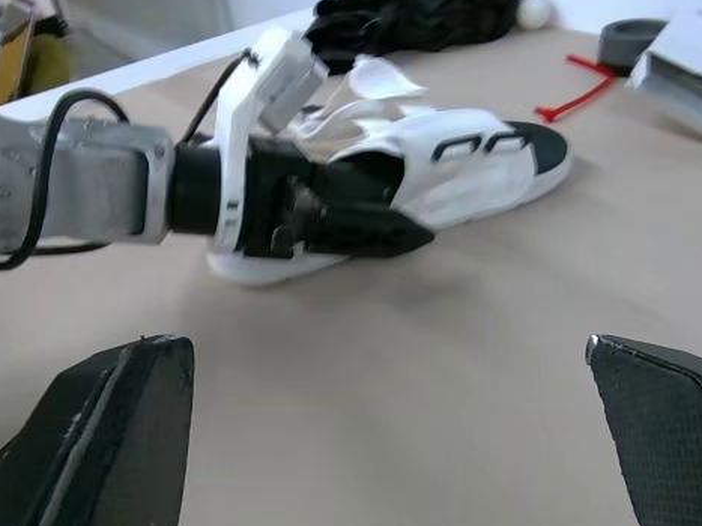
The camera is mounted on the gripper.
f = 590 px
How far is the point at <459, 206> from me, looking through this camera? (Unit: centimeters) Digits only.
38.8
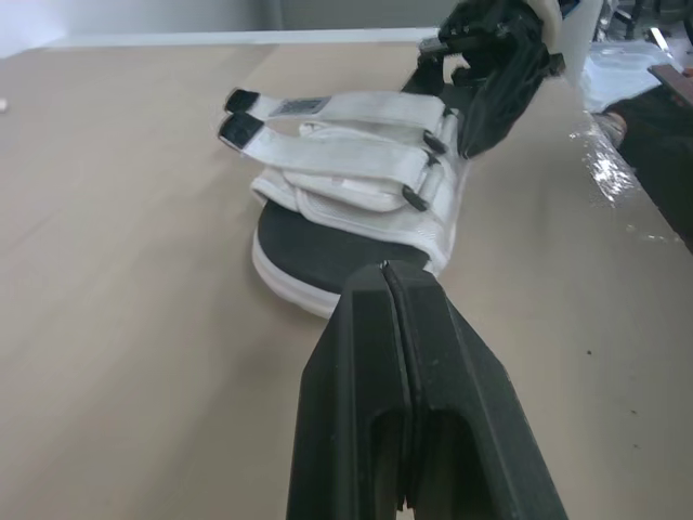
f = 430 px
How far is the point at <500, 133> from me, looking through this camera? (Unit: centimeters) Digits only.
23.2
